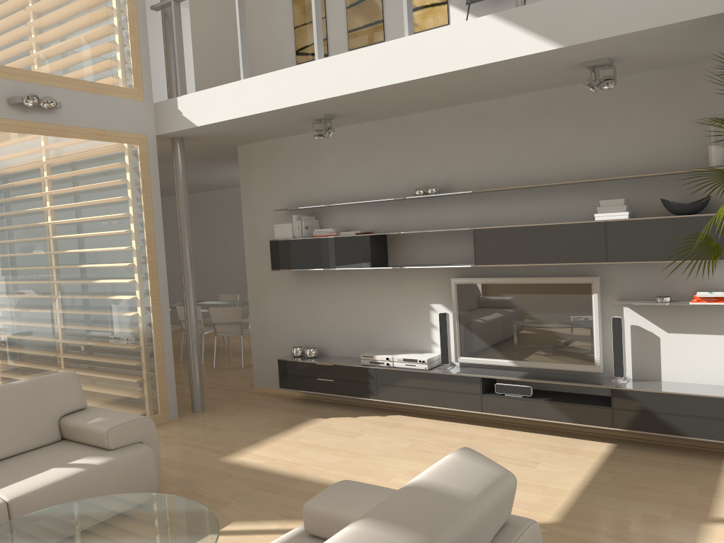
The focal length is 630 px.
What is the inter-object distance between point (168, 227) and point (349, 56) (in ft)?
31.8

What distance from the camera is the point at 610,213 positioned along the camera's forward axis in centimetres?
445

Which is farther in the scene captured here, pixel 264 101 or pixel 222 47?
pixel 222 47

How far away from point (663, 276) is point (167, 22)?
491cm

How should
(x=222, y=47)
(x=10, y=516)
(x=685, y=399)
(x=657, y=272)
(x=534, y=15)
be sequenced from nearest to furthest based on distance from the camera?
(x=10, y=516) → (x=534, y=15) → (x=685, y=399) → (x=657, y=272) → (x=222, y=47)

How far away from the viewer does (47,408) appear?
409 centimetres

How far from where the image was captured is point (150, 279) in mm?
5812

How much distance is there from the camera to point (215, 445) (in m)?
5.16

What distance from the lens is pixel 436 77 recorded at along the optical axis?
168 inches

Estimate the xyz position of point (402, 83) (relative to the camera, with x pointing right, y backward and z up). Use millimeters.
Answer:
(284, -4384, 1317)

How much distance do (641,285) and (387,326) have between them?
2265 mm

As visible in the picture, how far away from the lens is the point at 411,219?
5666 millimetres

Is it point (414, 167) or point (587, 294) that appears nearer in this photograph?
point (587, 294)

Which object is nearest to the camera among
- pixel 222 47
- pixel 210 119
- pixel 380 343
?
pixel 210 119

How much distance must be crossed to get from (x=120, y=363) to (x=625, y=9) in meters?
4.73

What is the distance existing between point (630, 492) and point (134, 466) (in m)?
3.03

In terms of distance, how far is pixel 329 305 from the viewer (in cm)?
628

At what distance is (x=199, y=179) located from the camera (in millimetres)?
10222

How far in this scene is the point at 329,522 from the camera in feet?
8.26

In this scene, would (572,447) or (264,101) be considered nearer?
(572,447)

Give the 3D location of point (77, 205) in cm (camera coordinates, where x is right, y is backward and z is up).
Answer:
(-237, -523, 55)

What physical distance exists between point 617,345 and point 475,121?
6.95 feet

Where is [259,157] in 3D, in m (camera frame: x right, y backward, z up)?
(-1.09, -6.65, 1.21)
